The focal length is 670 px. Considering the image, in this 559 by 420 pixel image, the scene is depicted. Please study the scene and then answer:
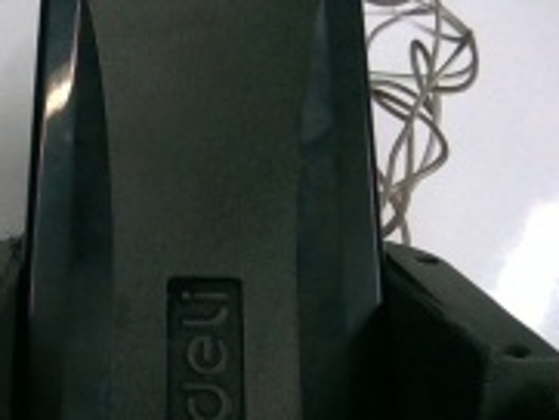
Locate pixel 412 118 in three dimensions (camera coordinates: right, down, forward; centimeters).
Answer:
(3.0, -2.1, 17.1)

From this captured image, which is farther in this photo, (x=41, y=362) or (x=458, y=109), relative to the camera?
(x=458, y=109)

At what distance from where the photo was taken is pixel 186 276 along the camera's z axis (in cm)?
8.1

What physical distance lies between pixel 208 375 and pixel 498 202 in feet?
0.358

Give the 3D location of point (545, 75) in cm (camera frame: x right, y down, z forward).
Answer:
(6.4, -3.3, 18.5)

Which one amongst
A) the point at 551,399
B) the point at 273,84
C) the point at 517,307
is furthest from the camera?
the point at 517,307

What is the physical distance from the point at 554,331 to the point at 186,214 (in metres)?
0.106

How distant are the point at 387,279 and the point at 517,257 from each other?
0.084 meters

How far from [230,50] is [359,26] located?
0.060ft

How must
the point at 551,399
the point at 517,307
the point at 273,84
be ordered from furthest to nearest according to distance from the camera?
the point at 517,307
the point at 273,84
the point at 551,399

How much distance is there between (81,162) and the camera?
83mm

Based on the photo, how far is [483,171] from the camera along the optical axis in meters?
0.170

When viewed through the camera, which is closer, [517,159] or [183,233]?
[183,233]

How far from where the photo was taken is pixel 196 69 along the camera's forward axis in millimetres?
89

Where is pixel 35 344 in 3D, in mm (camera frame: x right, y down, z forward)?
(-29, 16, 75)

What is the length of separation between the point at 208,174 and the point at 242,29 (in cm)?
2.1

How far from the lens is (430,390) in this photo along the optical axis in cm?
7.7

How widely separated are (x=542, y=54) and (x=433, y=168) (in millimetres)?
47

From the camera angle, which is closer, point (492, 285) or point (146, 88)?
point (146, 88)

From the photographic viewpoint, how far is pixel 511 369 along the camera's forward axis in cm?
6.9

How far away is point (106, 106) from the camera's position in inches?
3.37

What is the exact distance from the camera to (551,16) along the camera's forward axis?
0.193 m

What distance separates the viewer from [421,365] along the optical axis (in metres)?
0.079
